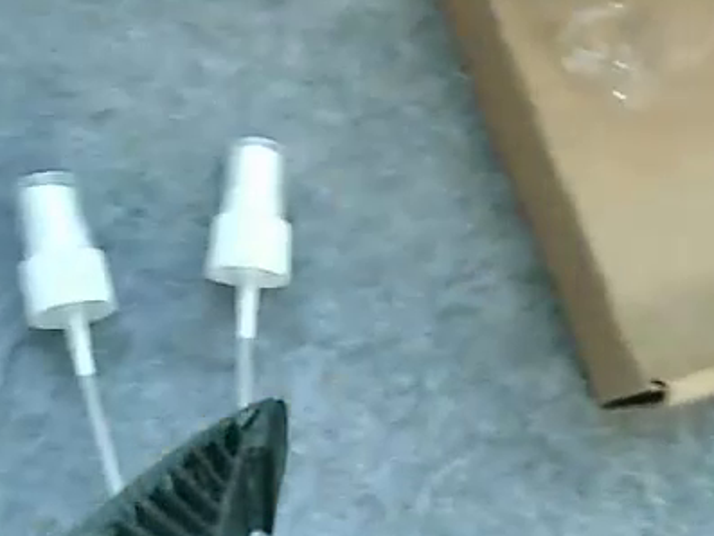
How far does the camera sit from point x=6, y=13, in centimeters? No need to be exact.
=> It's roughly 26 centimeters from the lens.
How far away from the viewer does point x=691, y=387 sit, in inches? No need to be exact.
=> It's about 8 inches away.
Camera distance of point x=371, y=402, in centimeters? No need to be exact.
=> Maybe 23 centimeters.
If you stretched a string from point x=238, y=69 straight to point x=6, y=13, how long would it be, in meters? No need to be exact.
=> Roughly 0.07 meters in a straight line.
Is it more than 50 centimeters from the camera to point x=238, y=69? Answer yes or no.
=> No.
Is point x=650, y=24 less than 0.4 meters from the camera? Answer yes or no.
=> Yes.
